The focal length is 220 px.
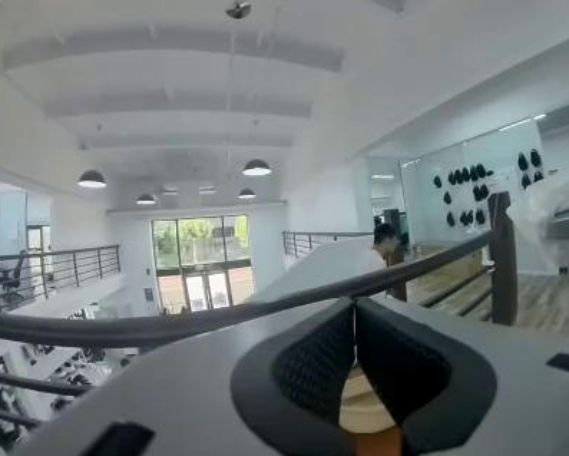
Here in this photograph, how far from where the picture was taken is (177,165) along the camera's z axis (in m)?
6.338

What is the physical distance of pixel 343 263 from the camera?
225.2 cm

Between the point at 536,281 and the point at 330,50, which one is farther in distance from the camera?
the point at 330,50

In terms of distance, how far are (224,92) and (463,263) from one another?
522.9 cm

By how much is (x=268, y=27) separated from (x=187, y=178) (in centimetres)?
510.4

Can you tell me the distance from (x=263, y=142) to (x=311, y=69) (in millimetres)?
2675

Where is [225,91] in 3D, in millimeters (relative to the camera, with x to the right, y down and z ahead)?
(-1228, -2481, 3664)

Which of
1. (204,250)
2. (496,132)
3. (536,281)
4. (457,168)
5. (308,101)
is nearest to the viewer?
(536,281)

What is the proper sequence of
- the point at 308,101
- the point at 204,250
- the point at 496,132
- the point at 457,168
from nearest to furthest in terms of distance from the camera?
the point at 496,132 → the point at 457,168 → the point at 308,101 → the point at 204,250

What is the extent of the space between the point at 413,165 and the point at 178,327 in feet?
15.115

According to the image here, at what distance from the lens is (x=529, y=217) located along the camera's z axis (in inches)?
5.35

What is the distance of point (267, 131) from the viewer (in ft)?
17.201

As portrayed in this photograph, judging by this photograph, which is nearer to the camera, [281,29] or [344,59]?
[281,29]

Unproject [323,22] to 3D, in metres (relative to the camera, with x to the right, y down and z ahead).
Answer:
(0.323, -2.652, 2.047)

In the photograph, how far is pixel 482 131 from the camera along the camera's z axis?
225.2 centimetres

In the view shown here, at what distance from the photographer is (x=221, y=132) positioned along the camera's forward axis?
16.764 feet

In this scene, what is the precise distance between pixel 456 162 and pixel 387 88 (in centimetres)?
210.3

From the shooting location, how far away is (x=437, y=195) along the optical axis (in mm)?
3409

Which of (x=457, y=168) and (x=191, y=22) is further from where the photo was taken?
(x=457, y=168)

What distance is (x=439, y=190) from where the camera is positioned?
335.5cm

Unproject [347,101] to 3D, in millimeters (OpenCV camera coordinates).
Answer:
(908, -1996, 2923)

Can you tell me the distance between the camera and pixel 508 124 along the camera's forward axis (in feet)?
6.000

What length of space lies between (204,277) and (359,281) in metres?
7.224
